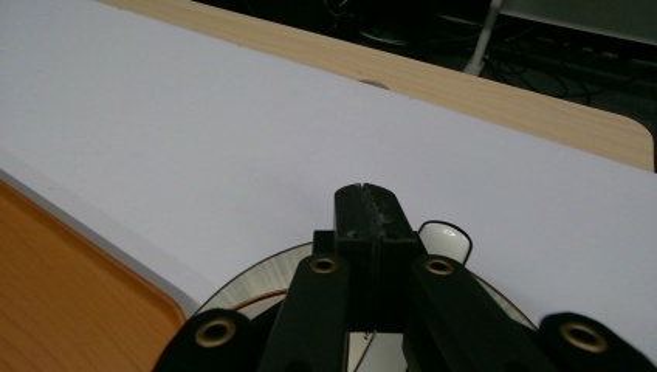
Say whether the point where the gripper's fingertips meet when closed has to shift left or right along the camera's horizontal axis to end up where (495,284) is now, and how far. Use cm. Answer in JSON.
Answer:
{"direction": "right", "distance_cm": 8.7}

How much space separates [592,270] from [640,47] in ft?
6.290

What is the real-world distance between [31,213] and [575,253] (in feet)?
1.148

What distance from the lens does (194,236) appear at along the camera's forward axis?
8.48 inches

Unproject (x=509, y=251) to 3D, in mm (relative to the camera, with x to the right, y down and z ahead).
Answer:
(110, 40, 204)

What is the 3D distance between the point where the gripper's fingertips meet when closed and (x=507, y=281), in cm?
13.3

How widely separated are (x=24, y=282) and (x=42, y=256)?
1.7cm

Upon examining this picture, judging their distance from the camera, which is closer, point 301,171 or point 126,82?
point 301,171

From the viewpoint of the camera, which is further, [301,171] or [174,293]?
[301,171]

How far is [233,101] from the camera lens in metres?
0.303

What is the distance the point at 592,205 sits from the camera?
22.4 cm

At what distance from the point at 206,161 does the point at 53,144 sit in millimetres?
136

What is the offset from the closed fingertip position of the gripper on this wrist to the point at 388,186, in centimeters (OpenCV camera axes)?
(3.3, -0.6, 12.4)

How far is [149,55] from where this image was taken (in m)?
0.359

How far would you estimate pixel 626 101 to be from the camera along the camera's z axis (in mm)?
1371

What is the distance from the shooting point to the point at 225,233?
215mm

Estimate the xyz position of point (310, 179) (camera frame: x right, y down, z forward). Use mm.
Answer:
(-12, -5, 242)

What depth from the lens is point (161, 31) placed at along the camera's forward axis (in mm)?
391

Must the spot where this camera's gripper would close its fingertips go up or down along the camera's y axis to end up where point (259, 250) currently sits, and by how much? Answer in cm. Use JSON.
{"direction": "down", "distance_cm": 3.3}

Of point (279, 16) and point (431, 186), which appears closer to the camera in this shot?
point (431, 186)

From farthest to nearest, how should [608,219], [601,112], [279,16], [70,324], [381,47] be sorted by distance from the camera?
[381,47] > [279,16] > [601,112] > [608,219] > [70,324]

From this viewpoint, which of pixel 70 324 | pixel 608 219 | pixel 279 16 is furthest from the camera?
pixel 279 16

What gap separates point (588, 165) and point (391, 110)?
0.152m

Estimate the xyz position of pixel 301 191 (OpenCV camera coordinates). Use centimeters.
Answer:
(-1.9, 0.4, 23.5)

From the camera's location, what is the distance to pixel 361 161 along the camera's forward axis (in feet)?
0.825

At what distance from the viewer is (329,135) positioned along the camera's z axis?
270mm

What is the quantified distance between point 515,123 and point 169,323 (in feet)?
1.026
